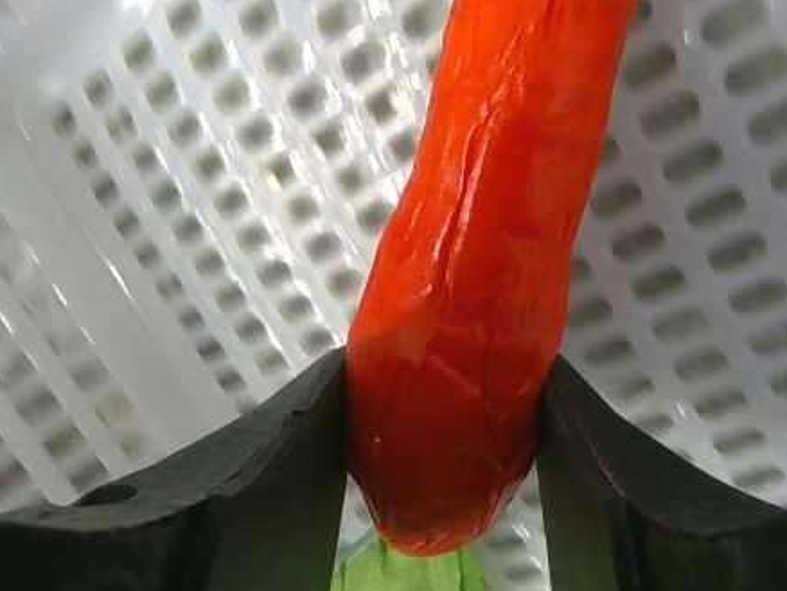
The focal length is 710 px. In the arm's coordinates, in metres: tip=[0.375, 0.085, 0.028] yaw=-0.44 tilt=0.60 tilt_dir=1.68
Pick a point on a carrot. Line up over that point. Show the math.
Carrot: pixel (460, 320)
Spot straight below the gripper: (443, 367)
Gap right in the picture: about 0.014 m
Gap up in the picture: about 0.024 m
Picture right, in the arm's axes = (cos(yaw), sin(yaw)) = (cos(-0.44), sin(-0.44)) = (0.905, -0.426)
Picture up, in the arm's axes = (-sin(yaw), cos(yaw)) = (0.426, 0.905)
Move = gap right * picture right + gap up * picture up = 0.014 * (0.905, -0.426) + 0.024 * (0.426, 0.905) = (0.023, 0.016) m
Target = tip + move = (0.375, 0.085) + (0.023, 0.016) = (0.398, 0.101) m
Length of the move = sqrt(0.023^2 + 0.016^2) = 0.028 m
Lined up to begin with (within 0.02 m)? 0.028 >= 0.02, so no
